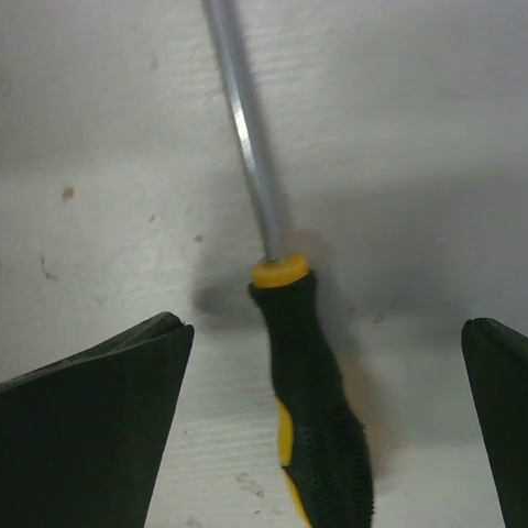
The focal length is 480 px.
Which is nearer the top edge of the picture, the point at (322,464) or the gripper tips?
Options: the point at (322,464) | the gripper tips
the gripper tips
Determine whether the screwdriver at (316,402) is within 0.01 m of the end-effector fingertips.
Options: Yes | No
No
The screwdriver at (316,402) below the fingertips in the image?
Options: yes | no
yes
